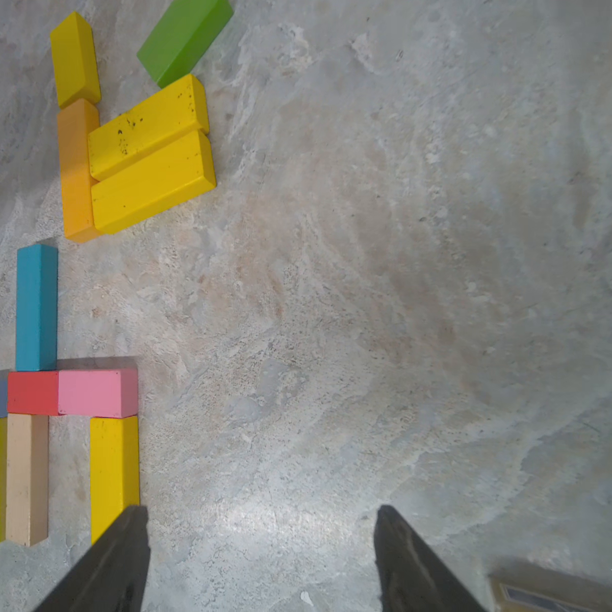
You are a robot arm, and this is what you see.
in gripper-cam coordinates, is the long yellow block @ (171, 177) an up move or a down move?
up
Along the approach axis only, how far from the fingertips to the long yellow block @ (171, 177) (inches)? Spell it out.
six inches
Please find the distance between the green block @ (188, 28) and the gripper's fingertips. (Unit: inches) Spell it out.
ten inches
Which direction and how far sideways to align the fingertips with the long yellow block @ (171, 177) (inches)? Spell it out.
two inches left
